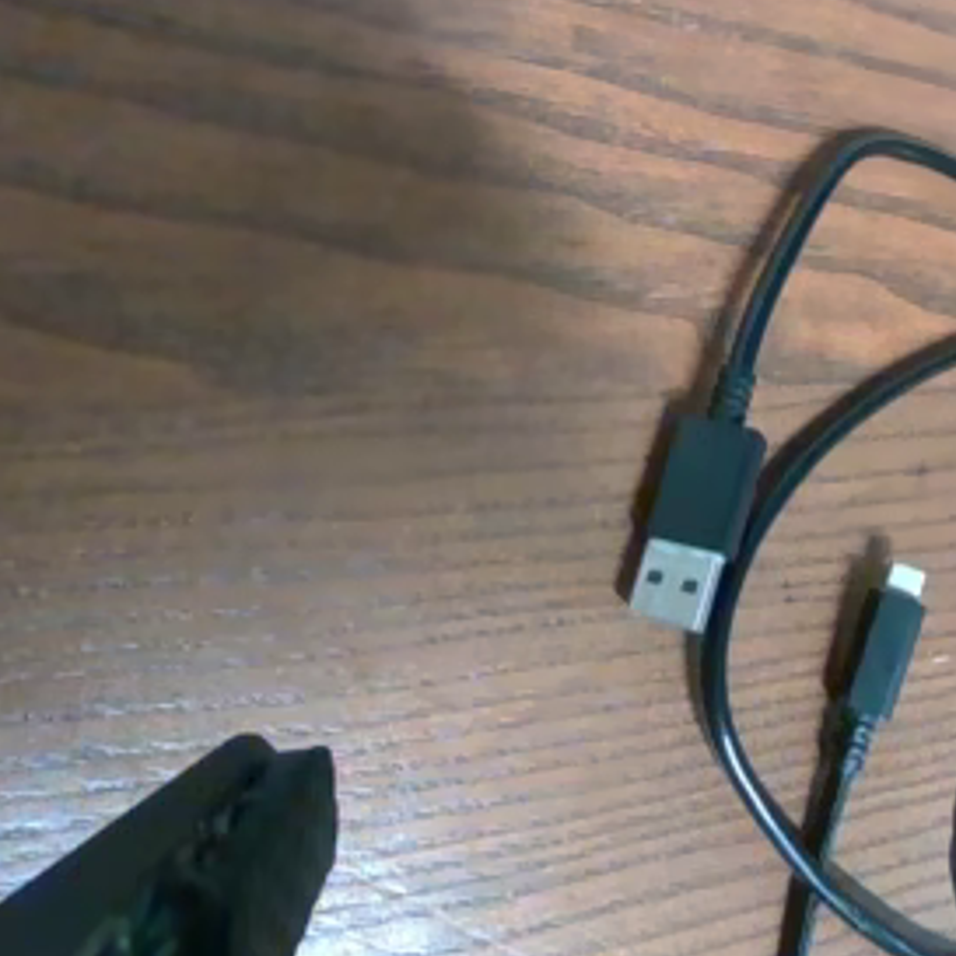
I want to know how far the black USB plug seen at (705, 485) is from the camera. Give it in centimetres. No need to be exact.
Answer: 18
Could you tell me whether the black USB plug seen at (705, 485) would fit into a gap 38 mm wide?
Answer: yes
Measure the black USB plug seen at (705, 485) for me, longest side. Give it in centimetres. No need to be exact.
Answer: 3
